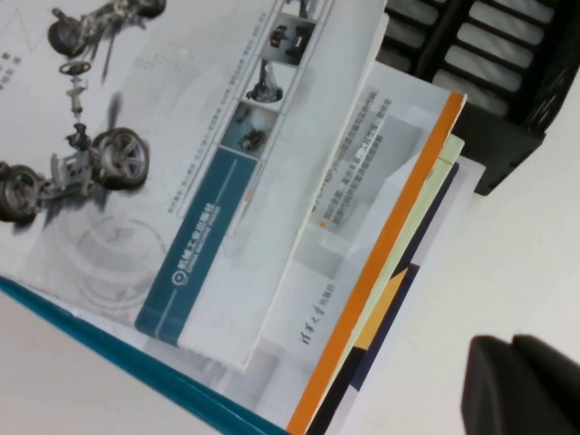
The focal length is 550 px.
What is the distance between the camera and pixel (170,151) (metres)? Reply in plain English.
The distance from the camera to pixel (170,151) is 0.265 m.

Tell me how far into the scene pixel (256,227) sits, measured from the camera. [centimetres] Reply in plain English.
The z-distance from the camera to pixel (256,227) is 25.3 cm.

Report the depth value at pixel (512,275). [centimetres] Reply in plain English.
Seen from the camera, pixel (512,275) lies at a depth of 39.1 cm.

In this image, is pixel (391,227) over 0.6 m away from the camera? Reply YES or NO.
NO

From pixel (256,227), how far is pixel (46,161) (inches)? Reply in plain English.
Straight-line distance, pixel (256,227) to pixel (46,161): 4.1 in.

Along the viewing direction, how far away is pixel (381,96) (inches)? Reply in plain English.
The estimated depth of pixel (381,96) from the camera is 11.5 in.

